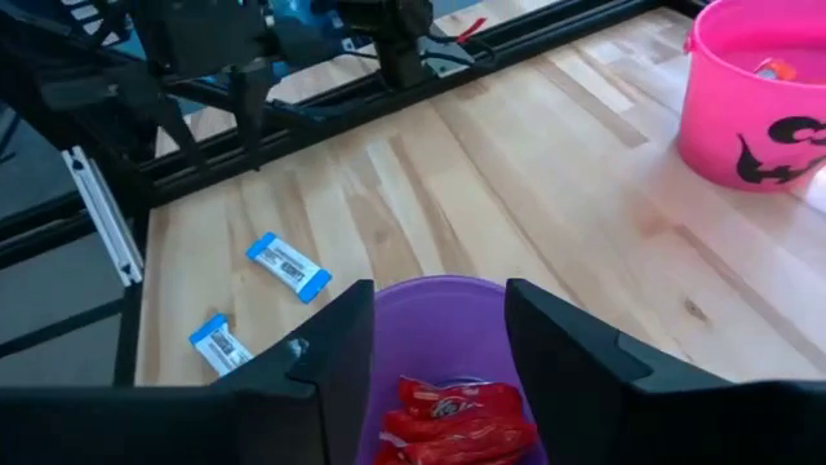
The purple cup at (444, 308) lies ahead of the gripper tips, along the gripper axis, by twelve centimetres.
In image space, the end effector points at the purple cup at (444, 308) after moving down.
